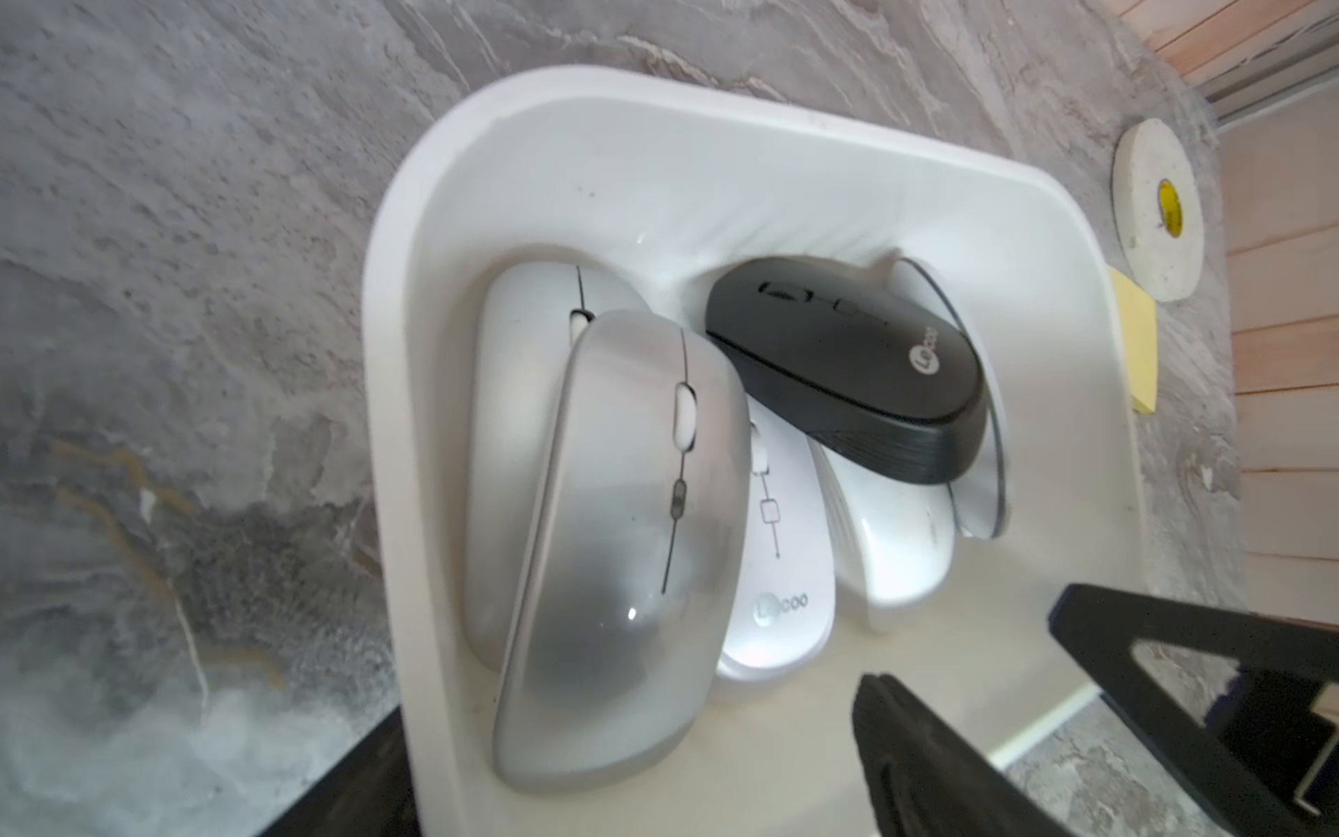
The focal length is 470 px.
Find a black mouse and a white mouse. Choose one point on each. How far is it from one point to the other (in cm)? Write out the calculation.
Black mouse: pixel (844, 356), depth: about 13.1 cm
White mouse: pixel (783, 612), depth: about 13.5 cm
Gap in the image plane: about 7.0 cm
Depth gap = 13.5 - 13.1 = 0.4 cm
Total distance = sqrt(gap in the image plane^2 + depth gap^2) = sqrt(7.0^2 + 0.4^2) = 7.0 cm
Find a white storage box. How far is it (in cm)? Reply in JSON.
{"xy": [657, 178], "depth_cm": 11.4}
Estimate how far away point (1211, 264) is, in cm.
39.1
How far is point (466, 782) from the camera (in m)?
0.067
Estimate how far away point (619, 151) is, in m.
0.103
